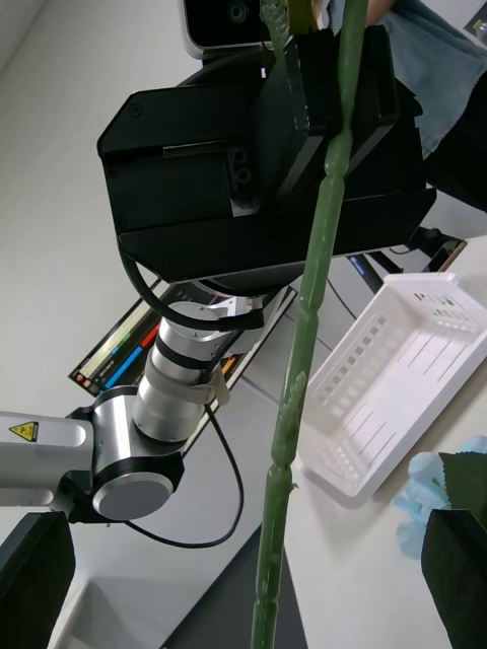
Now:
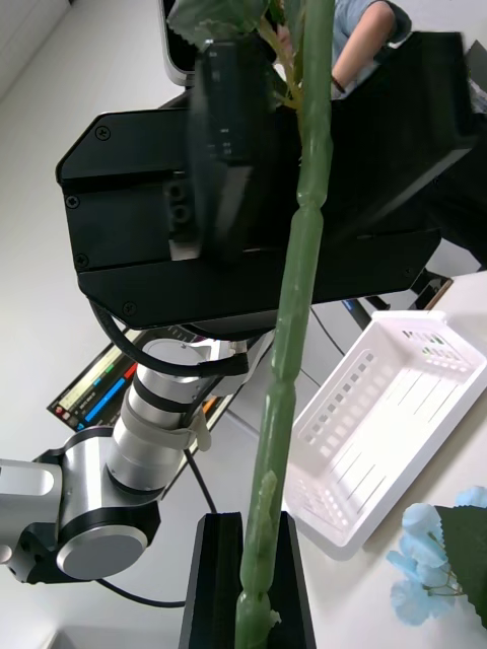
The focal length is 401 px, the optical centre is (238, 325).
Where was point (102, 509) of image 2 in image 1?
[131, 458]
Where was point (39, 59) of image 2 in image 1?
[40, 21]
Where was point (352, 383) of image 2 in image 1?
[364, 346]
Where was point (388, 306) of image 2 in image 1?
[401, 270]
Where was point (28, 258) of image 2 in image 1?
[42, 230]
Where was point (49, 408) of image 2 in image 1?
[70, 376]
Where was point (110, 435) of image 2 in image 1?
[135, 393]
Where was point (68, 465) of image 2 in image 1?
[98, 421]
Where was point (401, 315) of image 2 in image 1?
[413, 278]
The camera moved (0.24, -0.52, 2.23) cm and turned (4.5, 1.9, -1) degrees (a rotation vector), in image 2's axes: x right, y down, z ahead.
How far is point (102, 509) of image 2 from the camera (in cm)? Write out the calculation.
In image 1: (131, 458)
Lens distortion: small
Without the rotation = (131, 458) rotated by (-4.5, -1.9, 1) degrees = (110, 493)
Shift in y = 493 − 509 = -16 px
Pixels from centre = 493 − 325 = 168 px
Depth = (focal length × move down − pixels from centre × move ahead) ÷ shift = (401 × (-0.52) − 168 × 2.23) ÷ (-16) = (-208.52 − 374.64) ÷ (-16) = -583.16 ÷ (-16) = 36.4 cm
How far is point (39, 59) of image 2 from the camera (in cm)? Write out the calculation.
In image 1: (40, 21)
Lens distortion: too large to triangulate
Depth ≈ 223.7 cm
